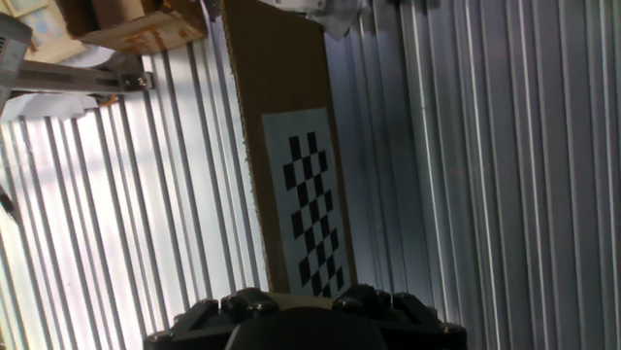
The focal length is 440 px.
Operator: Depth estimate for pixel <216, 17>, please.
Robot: 665 mm, roughly.
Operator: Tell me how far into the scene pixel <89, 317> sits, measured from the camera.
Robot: Pixel <89, 317> sits about 730 mm away.
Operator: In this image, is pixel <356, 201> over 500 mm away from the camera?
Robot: Yes.
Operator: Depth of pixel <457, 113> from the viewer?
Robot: That's 682 mm.
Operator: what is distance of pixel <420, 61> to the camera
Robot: About 672 mm from the camera.
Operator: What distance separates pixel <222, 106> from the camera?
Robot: The camera is 684 mm from pixel <222, 106>.
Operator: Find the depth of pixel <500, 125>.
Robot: Looks like 683 mm.
